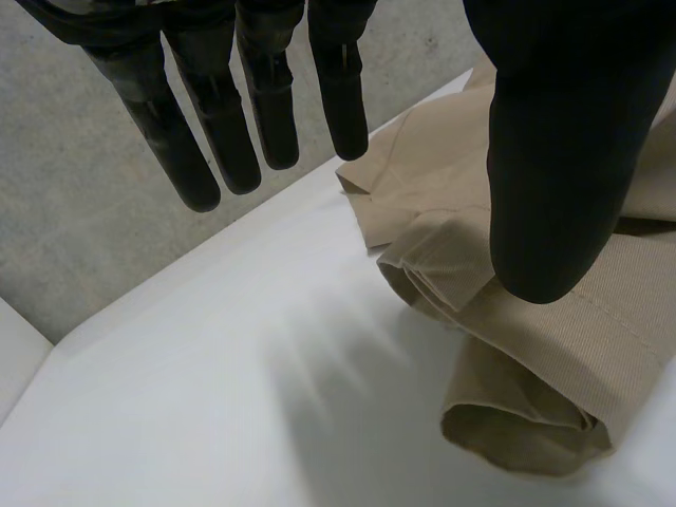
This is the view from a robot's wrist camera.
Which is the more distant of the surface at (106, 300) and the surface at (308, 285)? surface at (106, 300)
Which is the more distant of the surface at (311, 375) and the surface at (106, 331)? surface at (106, 331)
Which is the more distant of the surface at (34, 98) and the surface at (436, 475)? surface at (34, 98)
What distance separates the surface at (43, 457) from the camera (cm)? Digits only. 33.3
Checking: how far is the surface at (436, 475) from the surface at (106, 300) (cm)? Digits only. 64.1
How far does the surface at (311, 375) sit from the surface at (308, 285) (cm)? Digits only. 10.7
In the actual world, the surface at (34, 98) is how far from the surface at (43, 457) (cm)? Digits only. 46.8
